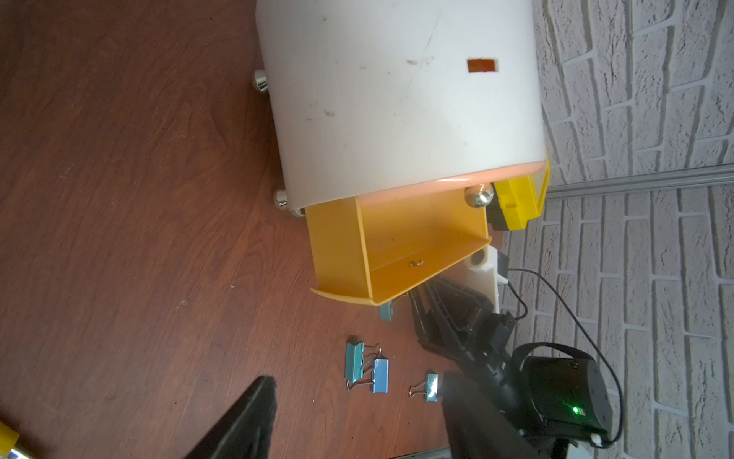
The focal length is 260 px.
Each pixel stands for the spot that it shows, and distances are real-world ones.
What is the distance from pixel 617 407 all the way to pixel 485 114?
79.3 centimetres

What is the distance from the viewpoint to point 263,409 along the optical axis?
82mm

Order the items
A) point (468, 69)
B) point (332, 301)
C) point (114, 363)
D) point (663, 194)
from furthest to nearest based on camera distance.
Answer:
1. point (663, 194)
2. point (332, 301)
3. point (114, 363)
4. point (468, 69)

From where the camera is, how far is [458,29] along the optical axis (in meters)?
0.149

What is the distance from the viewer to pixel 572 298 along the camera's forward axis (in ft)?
2.313

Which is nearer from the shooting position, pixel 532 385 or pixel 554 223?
pixel 532 385

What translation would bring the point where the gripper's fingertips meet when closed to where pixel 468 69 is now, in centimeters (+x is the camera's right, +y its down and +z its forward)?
(6.3, -14.2, 5.7)

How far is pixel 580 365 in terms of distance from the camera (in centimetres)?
26.3

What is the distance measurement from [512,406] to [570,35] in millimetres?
572

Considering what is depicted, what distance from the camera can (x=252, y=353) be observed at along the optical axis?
29.7cm

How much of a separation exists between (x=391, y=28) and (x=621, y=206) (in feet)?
2.912

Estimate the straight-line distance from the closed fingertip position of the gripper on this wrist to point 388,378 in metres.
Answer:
0.413

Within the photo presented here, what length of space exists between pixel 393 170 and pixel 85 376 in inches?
11.23

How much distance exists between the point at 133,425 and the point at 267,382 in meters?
0.246

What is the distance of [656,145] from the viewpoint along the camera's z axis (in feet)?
1.923

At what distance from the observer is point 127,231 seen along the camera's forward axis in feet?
0.732

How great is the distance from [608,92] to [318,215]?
0.664 m

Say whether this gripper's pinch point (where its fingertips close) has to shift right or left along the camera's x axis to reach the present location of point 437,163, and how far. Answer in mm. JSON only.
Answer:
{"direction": "right", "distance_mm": 45}

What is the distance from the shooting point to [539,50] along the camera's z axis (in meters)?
0.490

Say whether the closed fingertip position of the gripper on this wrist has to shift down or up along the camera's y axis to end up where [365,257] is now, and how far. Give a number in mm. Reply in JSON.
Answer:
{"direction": "up", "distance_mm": 35}

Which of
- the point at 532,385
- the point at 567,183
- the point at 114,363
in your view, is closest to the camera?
the point at 114,363

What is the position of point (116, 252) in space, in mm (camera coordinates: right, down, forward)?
(-209, 14, 218)

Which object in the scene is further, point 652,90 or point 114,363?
point 652,90

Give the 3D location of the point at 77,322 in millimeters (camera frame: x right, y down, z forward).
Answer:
(-225, 65, 203)

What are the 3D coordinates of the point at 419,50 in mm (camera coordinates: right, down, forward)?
(33, -100, 149)

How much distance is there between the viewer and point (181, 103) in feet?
0.818

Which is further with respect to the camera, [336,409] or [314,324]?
[336,409]
